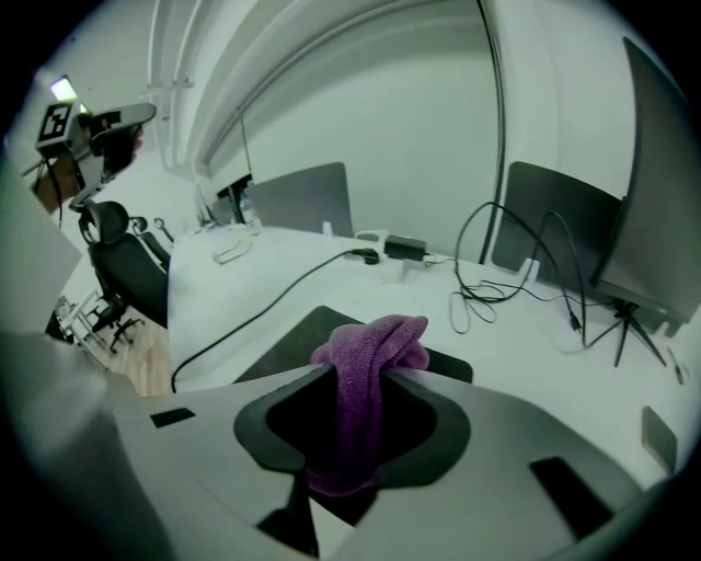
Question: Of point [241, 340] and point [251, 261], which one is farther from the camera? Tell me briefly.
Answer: Of point [251, 261] and point [241, 340], the camera is farther from point [251, 261].

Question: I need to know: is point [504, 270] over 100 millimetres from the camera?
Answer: Yes.

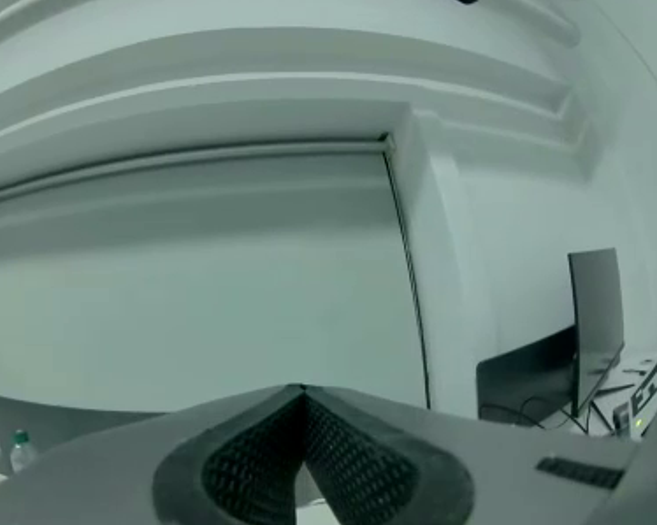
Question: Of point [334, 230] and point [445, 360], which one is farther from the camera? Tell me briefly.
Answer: Of point [445, 360] and point [334, 230], the camera is farther from point [334, 230].

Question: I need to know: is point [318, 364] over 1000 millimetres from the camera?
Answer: No.

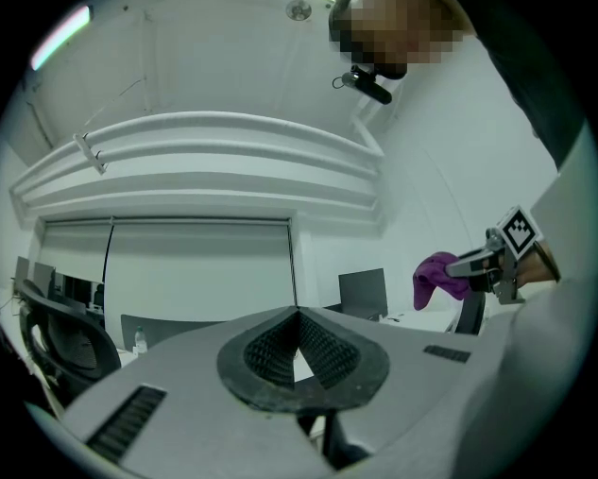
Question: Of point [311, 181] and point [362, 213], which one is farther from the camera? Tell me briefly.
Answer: Of point [362, 213] and point [311, 181], the camera is farther from point [362, 213].

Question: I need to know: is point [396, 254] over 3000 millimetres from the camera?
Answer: No.

